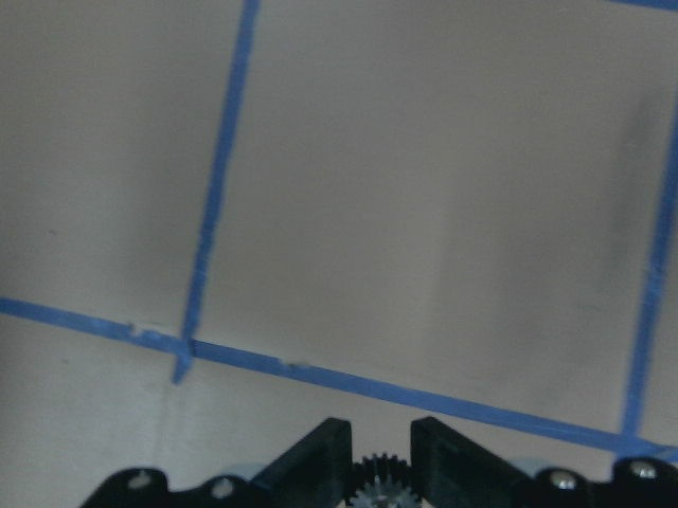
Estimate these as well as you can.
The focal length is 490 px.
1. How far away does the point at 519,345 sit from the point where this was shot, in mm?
roughly 269mm
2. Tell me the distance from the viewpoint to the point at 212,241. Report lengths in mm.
roughly 283mm
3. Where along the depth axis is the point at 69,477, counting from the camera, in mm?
roughly 289mm
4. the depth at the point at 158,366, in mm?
roughly 285mm
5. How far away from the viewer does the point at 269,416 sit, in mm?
roughly 280mm
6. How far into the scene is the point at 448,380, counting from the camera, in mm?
roughly 272mm
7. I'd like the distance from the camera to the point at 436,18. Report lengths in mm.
roughly 274mm
